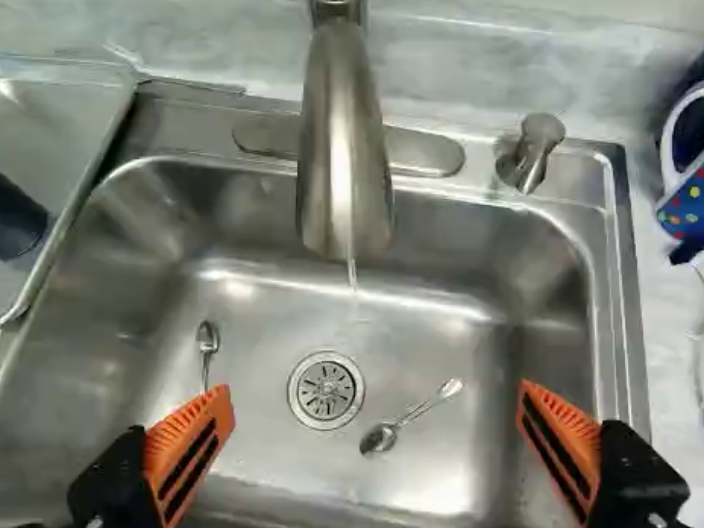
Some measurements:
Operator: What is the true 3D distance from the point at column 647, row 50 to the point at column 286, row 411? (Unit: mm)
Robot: 591 mm
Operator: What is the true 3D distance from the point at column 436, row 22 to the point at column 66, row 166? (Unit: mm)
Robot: 428 mm
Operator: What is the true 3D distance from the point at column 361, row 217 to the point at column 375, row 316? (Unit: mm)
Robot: 393 mm
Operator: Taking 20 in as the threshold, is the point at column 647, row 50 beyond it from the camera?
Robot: no
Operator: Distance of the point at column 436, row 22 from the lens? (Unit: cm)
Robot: 38.1 cm
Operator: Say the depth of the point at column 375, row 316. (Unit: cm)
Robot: 55.5 cm
